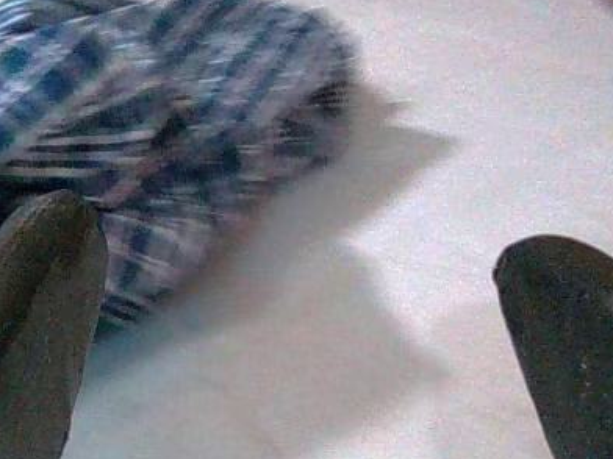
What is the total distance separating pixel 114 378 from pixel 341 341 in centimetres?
8.6

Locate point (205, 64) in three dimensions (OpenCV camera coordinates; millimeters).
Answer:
(-54, -87, 331)

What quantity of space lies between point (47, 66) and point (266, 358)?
13.0 centimetres

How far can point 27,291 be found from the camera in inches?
2.78

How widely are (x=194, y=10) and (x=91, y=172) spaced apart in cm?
17.7

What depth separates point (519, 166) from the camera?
14.16 inches

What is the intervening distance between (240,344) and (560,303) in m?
0.167

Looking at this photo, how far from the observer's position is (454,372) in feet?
0.743

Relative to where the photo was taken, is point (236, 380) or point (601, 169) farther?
point (601, 169)

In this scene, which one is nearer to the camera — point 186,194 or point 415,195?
point 186,194

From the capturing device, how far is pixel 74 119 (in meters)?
0.219

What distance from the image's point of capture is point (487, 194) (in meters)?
0.334

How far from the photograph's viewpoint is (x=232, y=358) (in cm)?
23.5

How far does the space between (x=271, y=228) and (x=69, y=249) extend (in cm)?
22.8

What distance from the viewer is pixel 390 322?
0.252m

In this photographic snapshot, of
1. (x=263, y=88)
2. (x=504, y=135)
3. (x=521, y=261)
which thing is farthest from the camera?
(x=504, y=135)

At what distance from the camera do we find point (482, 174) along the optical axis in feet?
1.163

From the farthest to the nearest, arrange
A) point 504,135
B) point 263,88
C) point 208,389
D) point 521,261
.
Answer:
1. point 504,135
2. point 263,88
3. point 208,389
4. point 521,261

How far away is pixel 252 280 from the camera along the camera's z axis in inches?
10.84

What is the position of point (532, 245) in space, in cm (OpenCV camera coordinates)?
(3.6, 0.3, 10.5)

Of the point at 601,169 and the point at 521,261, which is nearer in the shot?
the point at 521,261

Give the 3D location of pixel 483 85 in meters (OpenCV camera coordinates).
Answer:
(0.127, -0.105, 0.472)

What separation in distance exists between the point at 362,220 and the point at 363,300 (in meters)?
0.064
